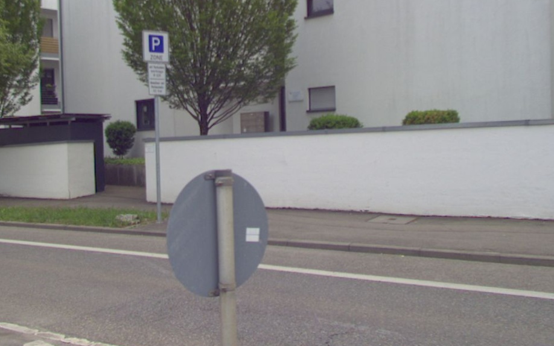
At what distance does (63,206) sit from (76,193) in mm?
3203

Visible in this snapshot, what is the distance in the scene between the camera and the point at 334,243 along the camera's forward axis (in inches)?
356

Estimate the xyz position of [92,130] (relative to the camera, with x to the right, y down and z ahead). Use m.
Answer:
(-5.71, -1.28, 18.01)

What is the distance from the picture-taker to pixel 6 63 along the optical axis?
17.0m

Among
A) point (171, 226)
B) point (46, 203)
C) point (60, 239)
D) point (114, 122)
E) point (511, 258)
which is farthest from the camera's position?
point (114, 122)

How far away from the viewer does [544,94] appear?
14.5 meters

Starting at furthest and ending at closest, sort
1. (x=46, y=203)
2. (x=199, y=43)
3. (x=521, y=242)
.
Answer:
(x=46, y=203) > (x=199, y=43) > (x=521, y=242)

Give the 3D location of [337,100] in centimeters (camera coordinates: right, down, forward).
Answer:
(172, -211, 1818)

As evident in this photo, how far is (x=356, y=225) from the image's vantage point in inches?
409

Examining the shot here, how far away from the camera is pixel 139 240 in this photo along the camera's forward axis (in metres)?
9.87

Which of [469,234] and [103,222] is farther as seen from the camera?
[103,222]

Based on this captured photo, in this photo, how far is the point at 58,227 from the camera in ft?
38.9

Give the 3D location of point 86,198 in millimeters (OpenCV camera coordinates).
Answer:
(-5515, 709, 16921)

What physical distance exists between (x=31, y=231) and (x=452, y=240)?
25.6ft

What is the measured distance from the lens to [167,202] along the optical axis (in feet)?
48.8

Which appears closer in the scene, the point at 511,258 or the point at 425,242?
the point at 511,258

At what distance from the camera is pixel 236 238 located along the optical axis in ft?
32.2

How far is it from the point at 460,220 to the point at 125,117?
14931mm

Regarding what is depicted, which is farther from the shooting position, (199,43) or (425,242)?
(199,43)

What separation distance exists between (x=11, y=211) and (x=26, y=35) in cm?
994

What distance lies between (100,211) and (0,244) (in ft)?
10.6

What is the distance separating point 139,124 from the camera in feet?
72.0

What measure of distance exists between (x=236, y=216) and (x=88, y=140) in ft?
24.7
